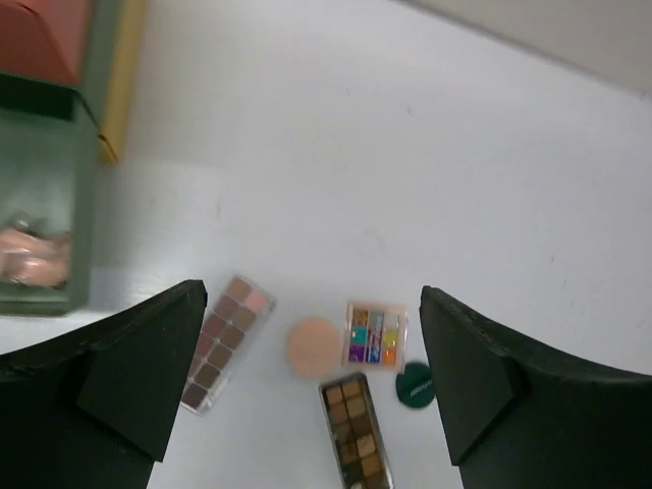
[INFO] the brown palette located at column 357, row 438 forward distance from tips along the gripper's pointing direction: 29 mm.
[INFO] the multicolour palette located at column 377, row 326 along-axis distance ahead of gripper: 131 mm.
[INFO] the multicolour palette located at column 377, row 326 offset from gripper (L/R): Right 61 mm.
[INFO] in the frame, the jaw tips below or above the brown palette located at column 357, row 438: Above.
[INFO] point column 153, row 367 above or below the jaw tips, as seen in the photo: Below.
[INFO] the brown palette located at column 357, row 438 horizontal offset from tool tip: Right 38 mm.
